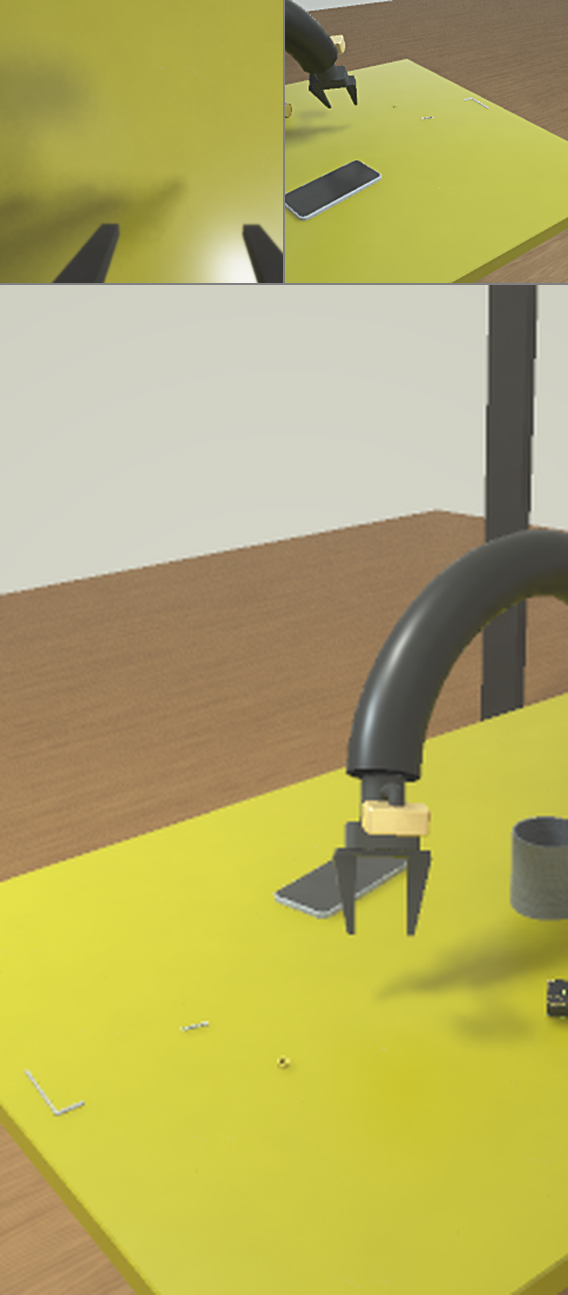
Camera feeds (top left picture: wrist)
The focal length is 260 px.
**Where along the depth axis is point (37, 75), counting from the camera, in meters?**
0.178 meters.

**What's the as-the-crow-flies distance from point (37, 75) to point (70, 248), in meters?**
0.107 meters.

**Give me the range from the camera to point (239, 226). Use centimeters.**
15.4 centimeters.

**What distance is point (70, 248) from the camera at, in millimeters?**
156 millimeters.

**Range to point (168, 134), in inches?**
6.6 inches.

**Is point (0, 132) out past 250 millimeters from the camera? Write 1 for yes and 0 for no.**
0

